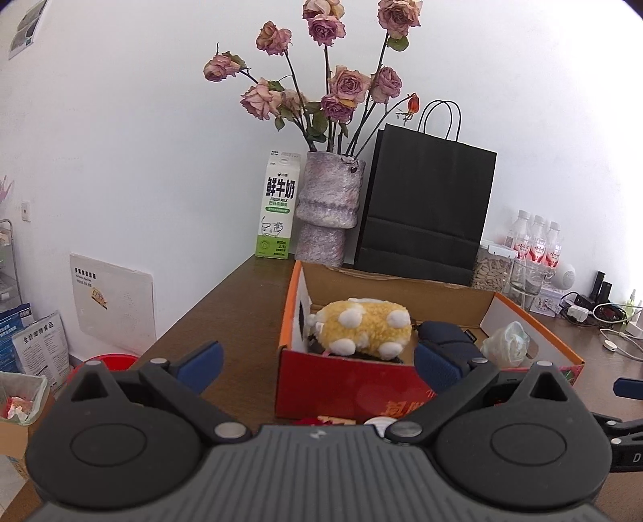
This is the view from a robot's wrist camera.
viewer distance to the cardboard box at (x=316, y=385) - 21 cm
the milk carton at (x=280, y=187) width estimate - 7 cm
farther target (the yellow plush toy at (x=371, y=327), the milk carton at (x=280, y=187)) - the milk carton
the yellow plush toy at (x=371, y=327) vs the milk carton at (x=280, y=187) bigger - the milk carton
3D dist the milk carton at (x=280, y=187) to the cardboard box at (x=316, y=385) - 48 cm
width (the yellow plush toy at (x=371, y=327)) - 5 cm
